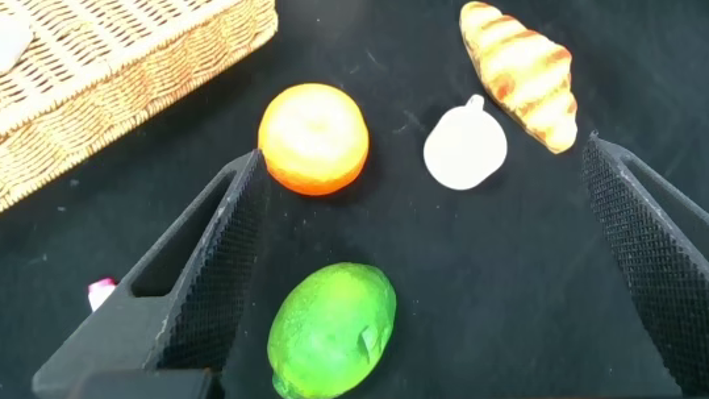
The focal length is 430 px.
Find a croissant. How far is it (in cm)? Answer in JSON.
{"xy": [522, 63], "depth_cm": 34.8}
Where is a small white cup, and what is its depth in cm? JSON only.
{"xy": [464, 153], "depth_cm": 30.6}
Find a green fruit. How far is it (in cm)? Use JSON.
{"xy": [333, 323], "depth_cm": 22.0}
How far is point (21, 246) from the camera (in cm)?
24.9
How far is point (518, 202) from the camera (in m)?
0.344
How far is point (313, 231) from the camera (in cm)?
29.3
